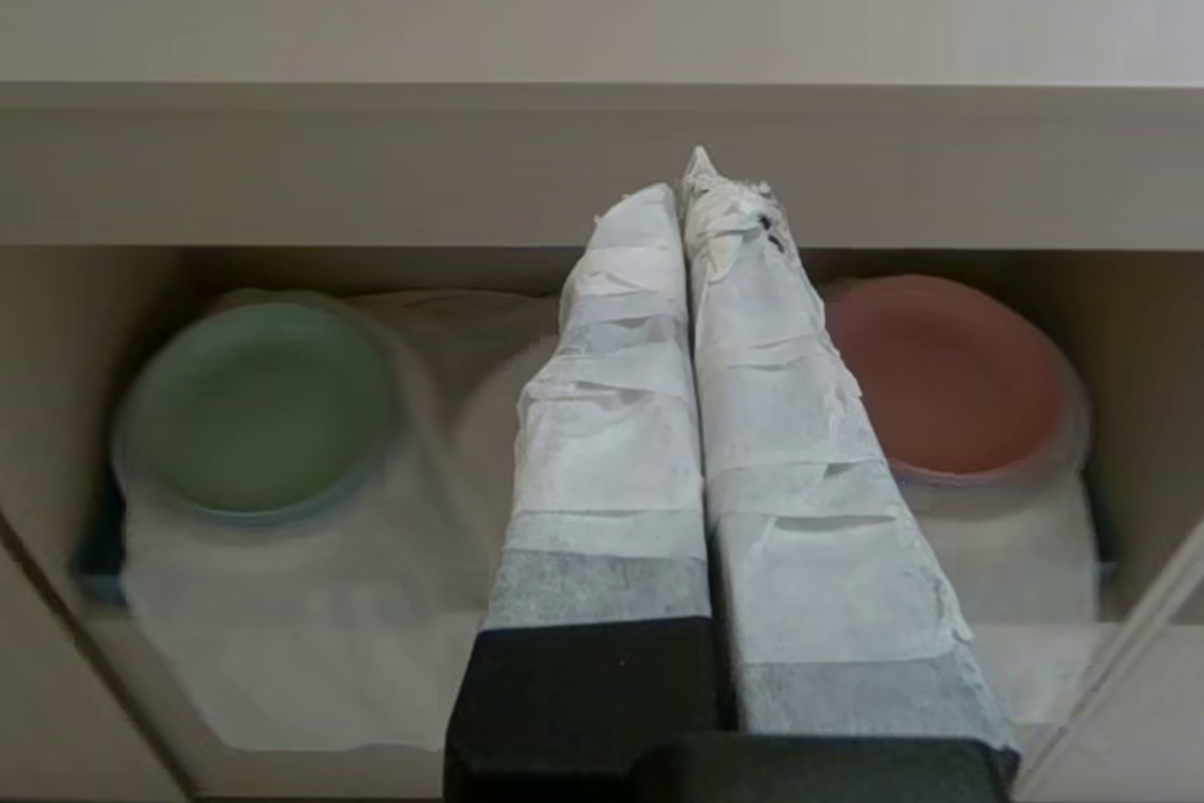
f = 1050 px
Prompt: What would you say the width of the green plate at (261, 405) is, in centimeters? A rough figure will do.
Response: I'd estimate 19 centimeters.

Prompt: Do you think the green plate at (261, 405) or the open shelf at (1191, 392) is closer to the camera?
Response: The open shelf is the nearer one.

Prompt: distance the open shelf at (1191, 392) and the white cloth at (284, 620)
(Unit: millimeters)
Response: It's about 655 millimeters.

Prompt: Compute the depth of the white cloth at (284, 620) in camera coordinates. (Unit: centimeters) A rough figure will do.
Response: Looks like 77 centimeters.

